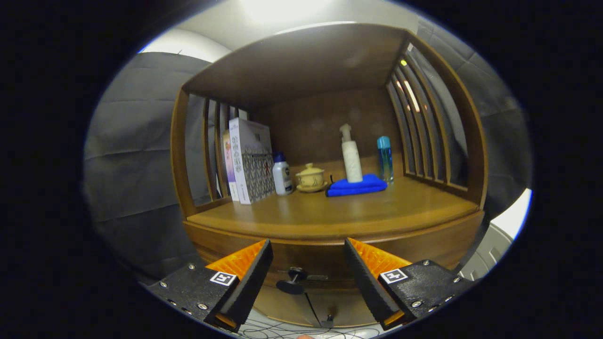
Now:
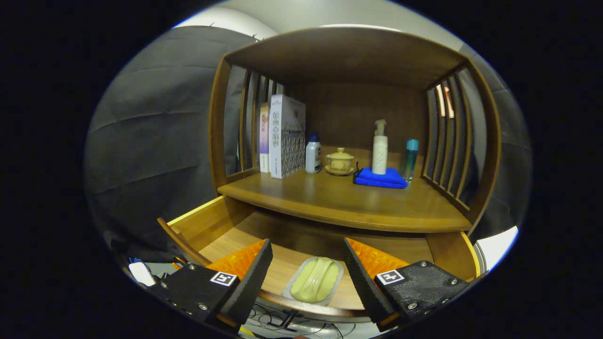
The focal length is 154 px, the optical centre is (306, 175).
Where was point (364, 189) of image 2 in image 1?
[343, 200]
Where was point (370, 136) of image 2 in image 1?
[339, 145]
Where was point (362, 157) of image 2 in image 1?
[336, 169]
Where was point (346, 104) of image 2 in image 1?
[307, 118]
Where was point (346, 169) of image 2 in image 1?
[319, 184]
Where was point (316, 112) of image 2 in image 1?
[280, 133]
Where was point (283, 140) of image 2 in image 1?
[246, 164]
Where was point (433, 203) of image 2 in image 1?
[423, 197]
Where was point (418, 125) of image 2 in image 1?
[386, 123]
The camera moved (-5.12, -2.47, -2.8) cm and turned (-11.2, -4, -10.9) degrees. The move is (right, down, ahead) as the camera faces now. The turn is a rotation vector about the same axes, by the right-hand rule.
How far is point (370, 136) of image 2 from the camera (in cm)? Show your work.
Same point in image 1: (339, 145)
Lens distortion: too large to triangulate
Estimated depth ≈ 48.1 cm
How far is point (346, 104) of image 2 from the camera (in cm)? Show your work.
Same point in image 1: (307, 118)
Lens distortion: too large to triangulate
Estimated depth ≈ 47.8 cm
